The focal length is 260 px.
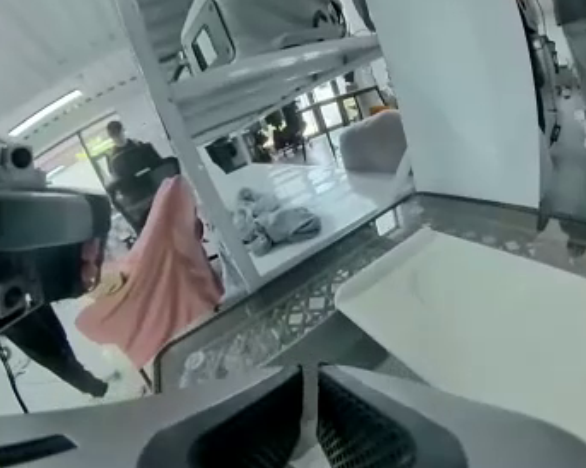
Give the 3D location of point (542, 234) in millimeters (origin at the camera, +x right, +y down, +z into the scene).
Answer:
(377, 2, 292)

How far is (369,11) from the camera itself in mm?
413

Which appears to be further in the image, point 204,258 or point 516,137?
point 204,258

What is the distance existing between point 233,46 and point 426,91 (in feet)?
1.29

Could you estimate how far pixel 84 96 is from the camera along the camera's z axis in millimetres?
3203

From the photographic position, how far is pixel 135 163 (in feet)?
4.64

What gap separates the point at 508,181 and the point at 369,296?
37.9cm

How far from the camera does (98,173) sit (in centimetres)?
373.0

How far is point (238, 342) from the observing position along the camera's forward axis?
349 millimetres

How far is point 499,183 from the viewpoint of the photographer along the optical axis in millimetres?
388

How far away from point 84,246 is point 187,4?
102.7 cm

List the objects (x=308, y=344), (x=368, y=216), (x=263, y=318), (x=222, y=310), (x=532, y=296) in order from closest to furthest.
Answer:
(x=532, y=296) < (x=308, y=344) < (x=263, y=318) < (x=222, y=310) < (x=368, y=216)

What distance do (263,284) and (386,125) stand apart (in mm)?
676

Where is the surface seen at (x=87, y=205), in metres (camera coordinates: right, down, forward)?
(-0.108, -0.014, 0.116)

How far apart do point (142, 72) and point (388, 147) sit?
29.50 inches

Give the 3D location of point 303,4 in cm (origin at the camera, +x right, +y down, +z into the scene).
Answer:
(1.5, -51.4, 46.1)

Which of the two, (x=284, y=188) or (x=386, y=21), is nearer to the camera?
(x=386, y=21)

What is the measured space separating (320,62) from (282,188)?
0.60 m

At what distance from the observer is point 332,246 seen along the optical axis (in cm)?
49.0

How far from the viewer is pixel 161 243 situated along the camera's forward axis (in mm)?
890

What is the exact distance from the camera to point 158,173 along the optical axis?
1.50m

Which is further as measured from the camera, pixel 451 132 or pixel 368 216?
pixel 368 216

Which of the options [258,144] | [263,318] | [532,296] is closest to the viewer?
[532,296]
